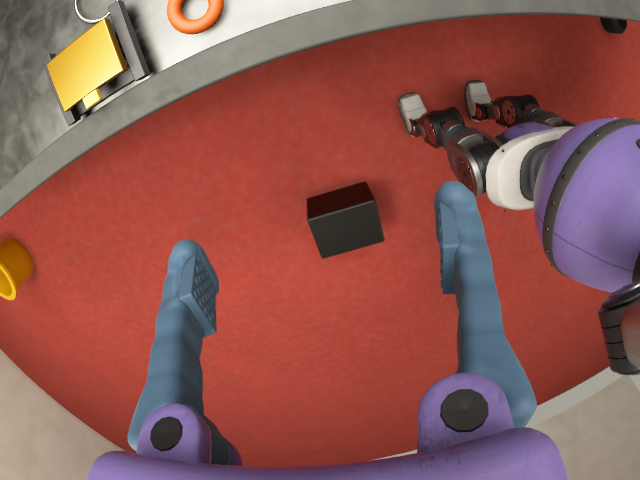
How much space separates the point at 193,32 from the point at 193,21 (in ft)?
0.053

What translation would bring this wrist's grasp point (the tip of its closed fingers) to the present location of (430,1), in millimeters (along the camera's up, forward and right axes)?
(314, 181, 147)

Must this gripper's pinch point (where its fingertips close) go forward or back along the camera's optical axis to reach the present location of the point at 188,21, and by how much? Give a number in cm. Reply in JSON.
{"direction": "forward", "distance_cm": 19.4}

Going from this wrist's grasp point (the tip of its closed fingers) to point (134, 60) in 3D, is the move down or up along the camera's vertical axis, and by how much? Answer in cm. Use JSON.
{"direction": "up", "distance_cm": 24.8}

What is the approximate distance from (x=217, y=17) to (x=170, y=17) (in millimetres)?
67

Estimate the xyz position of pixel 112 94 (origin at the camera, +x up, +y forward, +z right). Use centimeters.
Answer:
(22.2, 37.4, -31.6)

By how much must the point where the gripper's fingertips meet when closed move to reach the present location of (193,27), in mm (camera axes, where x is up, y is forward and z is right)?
(284, 198, -169)

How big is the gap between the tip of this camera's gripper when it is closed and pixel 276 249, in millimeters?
1537

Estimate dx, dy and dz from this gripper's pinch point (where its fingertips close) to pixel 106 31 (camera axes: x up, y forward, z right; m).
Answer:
(0.281, 0.156, -0.288)

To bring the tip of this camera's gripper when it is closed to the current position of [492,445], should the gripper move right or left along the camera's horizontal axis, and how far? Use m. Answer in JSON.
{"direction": "right", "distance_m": 0.025}

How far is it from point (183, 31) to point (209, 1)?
55 mm

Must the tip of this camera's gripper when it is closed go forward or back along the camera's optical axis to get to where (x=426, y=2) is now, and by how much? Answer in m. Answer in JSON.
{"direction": "forward", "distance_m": 0.182}

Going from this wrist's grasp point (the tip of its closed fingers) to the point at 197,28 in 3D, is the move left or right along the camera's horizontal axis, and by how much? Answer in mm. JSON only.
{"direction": "left", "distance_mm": 163}

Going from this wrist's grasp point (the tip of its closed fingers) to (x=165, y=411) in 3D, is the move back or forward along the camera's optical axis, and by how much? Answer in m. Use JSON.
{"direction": "back", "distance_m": 0.073}

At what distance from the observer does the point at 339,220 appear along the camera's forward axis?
1330 mm

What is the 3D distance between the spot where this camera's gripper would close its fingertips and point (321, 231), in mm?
1219

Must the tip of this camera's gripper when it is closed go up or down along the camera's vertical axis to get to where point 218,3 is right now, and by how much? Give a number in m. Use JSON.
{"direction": "up", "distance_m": 0.311}

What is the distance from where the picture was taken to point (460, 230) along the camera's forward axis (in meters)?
0.097

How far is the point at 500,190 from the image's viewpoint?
711 millimetres

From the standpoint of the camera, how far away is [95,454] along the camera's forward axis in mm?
2984
